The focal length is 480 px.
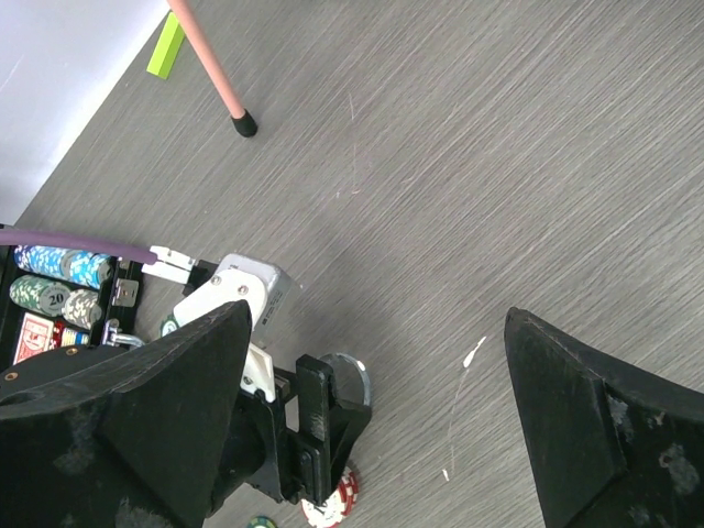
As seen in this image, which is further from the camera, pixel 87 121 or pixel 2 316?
pixel 87 121

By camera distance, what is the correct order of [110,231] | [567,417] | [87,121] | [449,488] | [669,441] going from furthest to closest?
1. [87,121]
2. [110,231]
3. [449,488]
4. [567,417]
5. [669,441]

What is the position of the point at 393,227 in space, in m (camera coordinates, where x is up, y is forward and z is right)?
(0.030, 0.386, 0.034)

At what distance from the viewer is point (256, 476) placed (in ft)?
0.97

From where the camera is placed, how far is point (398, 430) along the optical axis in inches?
14.11

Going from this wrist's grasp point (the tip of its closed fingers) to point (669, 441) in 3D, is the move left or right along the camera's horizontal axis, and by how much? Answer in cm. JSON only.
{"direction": "right", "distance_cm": 3.7}

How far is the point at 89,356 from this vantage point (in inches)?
8.18

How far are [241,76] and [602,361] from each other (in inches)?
19.55

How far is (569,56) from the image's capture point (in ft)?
1.08

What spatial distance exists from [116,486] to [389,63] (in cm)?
40.0

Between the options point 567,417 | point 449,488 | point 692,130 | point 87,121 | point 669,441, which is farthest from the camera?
point 87,121

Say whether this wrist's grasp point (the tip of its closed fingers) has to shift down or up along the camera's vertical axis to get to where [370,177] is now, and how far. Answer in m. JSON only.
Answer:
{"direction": "up", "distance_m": 0.091}

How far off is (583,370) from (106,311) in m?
0.52

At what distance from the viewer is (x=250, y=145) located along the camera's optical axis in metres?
0.49

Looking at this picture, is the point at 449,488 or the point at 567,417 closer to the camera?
the point at 567,417

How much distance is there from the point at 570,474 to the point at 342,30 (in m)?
0.44

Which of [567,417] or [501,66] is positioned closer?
[567,417]

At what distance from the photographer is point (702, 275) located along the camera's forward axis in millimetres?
270

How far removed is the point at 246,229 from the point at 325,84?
157mm

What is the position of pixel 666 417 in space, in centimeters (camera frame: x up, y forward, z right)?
(-2.2, 6.4, 4.4)

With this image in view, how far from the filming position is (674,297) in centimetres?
27.6

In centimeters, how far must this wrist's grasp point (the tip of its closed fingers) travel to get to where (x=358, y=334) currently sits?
24.3

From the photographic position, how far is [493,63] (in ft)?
1.18

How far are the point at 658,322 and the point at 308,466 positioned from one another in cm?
23.2

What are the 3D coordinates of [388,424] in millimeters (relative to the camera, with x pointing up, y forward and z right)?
(-123, 363, 29)

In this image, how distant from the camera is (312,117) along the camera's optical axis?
448 mm

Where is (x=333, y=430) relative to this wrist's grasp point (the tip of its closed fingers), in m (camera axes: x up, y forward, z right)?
(-0.091, 0.160, -0.018)
